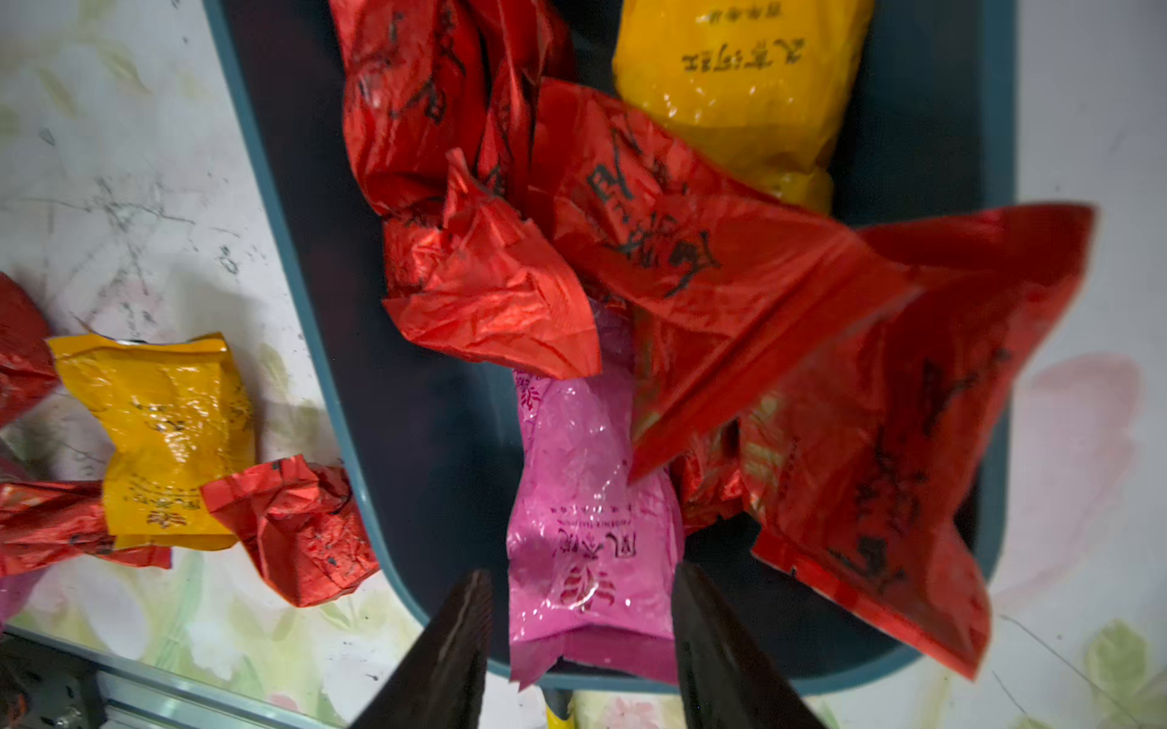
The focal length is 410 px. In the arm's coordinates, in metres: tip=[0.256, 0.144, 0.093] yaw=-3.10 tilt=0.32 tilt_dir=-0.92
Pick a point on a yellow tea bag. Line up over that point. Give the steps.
Yellow tea bag: pixel (168, 401)
Going straight down, the gripper lands at: (596, 525)
Error right in the picture: about -0.194 m
Error up in the picture: about 0.015 m
Picture right, in the arm's axes = (cos(yaw), sin(yaw)) = (cos(-3.10), sin(-3.10)) = (-0.999, -0.042)
Picture up, in the arm's axes = (-sin(yaw), cos(yaw)) = (0.042, -0.999)
Move = error right * picture right + error up * picture up = -0.194 * (-0.999, -0.042) + 0.015 * (0.042, -0.999) = (0.194, -0.007) m
Target = tip + move = (0.256, 0.144) + (0.194, -0.007) = (0.450, 0.137) m
Distance to move = sqrt(0.194^2 + (-0.007)^2) = 0.194 m
Lined up already (within 0.02 m)? 0.194 >= 0.02, so no
